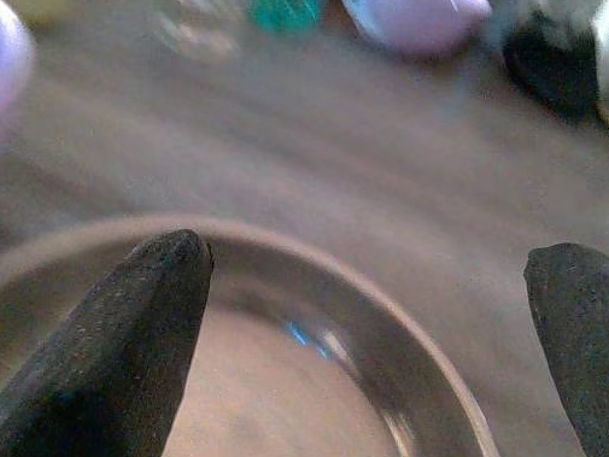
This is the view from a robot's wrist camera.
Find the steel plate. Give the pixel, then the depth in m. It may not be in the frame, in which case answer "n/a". (x=449, y=379), 0.16 m
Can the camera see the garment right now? nope
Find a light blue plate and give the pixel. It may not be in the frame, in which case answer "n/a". n/a
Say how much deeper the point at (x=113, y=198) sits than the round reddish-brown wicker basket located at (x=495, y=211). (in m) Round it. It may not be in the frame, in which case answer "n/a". n/a
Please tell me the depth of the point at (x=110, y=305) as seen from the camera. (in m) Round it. 0.07
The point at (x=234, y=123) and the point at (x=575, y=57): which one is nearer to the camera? point at (x=234, y=123)
